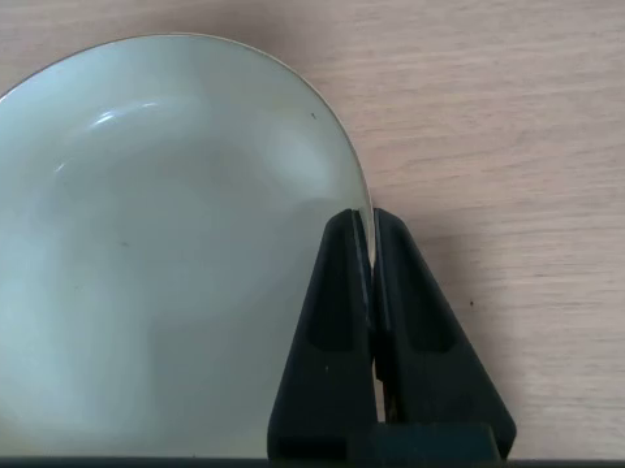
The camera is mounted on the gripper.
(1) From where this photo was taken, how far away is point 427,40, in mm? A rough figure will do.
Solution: 152 mm
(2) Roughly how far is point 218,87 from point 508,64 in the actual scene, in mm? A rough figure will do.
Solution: 102 mm
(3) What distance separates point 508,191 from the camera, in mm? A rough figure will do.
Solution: 130 mm
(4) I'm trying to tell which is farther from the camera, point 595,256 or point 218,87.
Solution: Point 218,87
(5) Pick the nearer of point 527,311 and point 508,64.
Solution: Point 527,311
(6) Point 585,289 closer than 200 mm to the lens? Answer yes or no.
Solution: Yes
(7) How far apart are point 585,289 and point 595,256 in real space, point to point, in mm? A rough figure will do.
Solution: 10 mm
